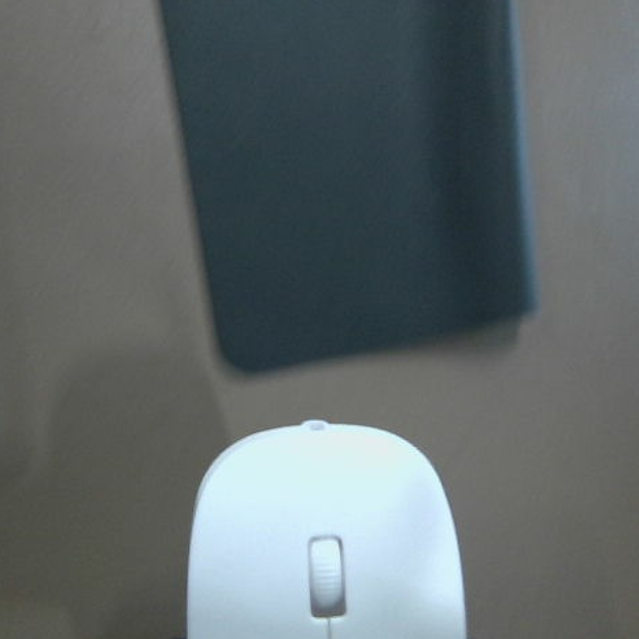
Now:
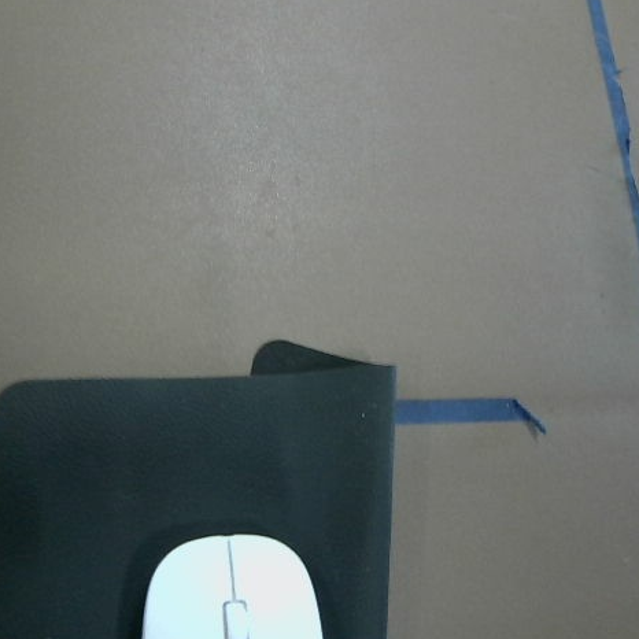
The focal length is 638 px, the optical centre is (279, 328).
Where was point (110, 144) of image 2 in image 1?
out of view
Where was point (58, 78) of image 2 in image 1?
out of view
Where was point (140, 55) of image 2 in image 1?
out of view
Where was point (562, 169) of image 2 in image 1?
out of view
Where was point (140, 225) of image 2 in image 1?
out of view
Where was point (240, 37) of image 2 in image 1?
out of view
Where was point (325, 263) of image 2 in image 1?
out of view
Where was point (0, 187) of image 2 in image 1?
out of view
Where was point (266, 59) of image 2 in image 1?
out of view
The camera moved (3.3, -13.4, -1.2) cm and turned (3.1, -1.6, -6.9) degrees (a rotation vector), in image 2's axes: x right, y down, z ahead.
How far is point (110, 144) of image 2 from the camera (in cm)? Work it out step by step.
Same point in image 1: out of view, so can't triangulate
Depth ≈ 27.2 cm
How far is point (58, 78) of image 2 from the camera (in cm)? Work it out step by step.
Same point in image 1: out of view, so can't triangulate
Depth ≈ 27.1 cm
